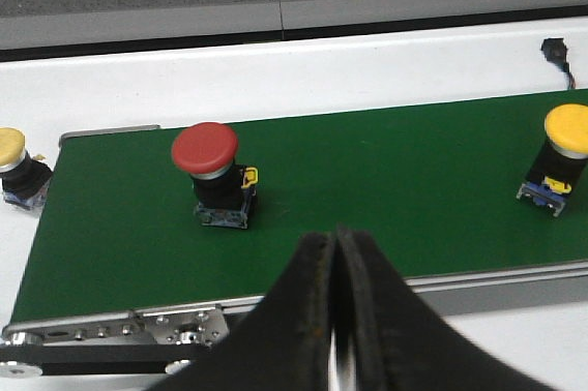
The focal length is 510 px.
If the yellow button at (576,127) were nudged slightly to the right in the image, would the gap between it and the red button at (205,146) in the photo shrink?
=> no
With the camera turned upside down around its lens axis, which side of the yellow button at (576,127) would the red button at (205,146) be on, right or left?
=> right
